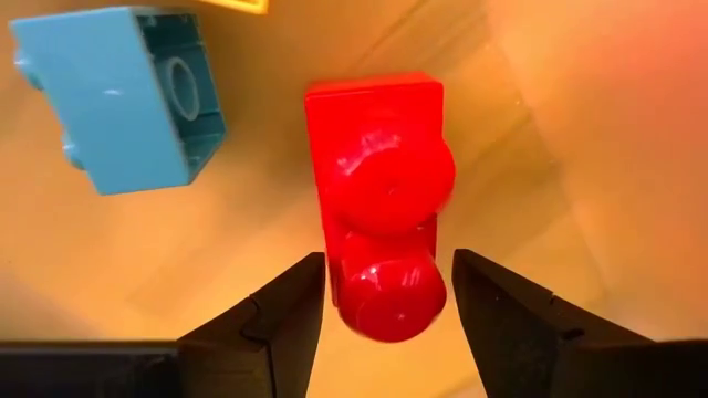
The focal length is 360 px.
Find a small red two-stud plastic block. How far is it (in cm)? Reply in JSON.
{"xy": [382, 156], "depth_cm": 7.1}
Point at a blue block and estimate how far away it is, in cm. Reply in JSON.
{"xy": [114, 61], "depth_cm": 6.0}
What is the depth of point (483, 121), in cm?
10.3
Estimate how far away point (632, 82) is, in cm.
10.1
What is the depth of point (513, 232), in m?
0.123
